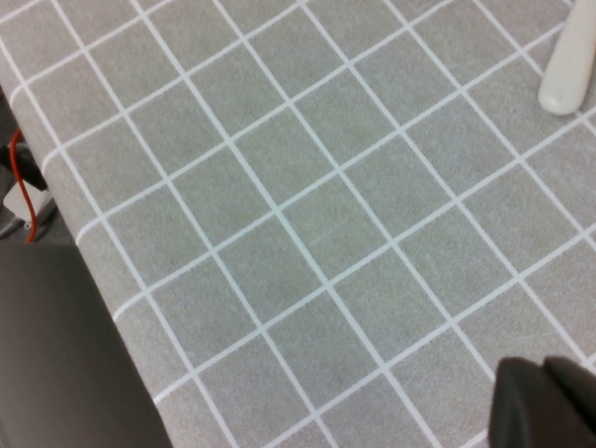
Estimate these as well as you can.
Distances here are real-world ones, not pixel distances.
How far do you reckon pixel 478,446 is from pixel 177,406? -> roughly 14.1 cm
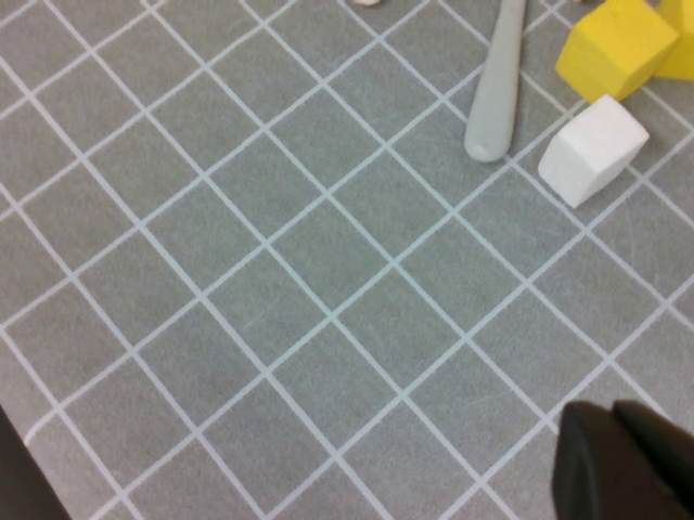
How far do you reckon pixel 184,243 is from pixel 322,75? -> roughly 11.2 cm
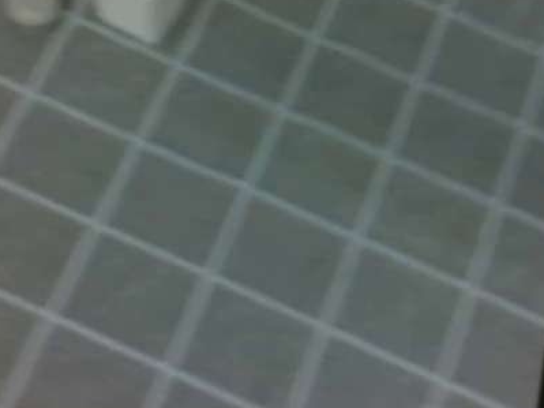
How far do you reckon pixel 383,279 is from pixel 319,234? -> roughly 3.1 cm
